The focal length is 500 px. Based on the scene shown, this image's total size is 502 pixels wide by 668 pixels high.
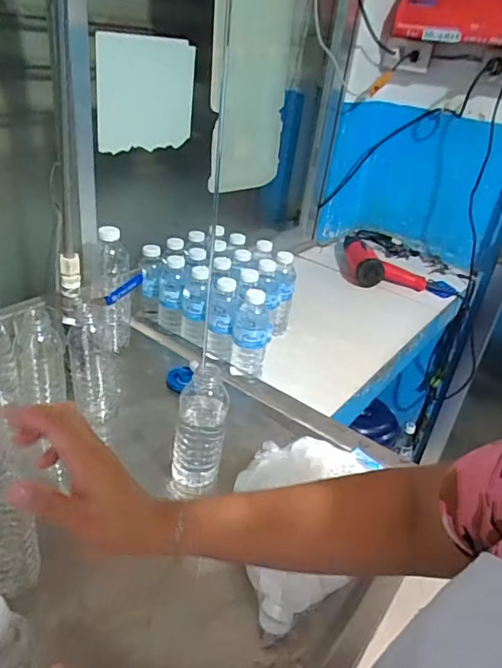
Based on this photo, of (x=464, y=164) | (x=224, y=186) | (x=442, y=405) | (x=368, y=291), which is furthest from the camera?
(x=442, y=405)

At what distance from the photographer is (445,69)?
4.199 ft

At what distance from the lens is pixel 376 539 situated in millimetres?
389

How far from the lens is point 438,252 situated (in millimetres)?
1442

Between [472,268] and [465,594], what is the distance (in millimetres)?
1237

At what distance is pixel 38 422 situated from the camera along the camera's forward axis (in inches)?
14.75

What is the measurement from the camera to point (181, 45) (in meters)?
0.825

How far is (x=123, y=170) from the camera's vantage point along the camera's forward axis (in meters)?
1.061

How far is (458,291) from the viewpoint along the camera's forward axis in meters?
1.316

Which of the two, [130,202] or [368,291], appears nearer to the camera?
[130,202]

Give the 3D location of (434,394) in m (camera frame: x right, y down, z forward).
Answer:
(0.587, 0.193, 1.601)

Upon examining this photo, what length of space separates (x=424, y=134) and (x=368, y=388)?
805 millimetres

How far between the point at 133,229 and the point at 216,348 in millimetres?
452

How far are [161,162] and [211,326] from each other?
476 mm

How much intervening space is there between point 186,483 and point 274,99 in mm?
772

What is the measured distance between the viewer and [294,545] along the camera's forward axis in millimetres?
392

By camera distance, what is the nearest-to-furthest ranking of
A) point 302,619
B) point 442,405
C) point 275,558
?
point 275,558
point 302,619
point 442,405

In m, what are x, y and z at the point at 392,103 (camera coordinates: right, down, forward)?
(0.375, -0.613, 1.332)

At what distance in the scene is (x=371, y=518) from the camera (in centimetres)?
39.2

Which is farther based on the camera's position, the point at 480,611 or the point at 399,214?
the point at 399,214

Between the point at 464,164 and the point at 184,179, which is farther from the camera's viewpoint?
the point at 464,164

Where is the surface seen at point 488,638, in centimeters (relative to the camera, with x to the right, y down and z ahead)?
(11.4, 14.6, 24.0)

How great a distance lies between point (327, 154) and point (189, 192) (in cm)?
40.3
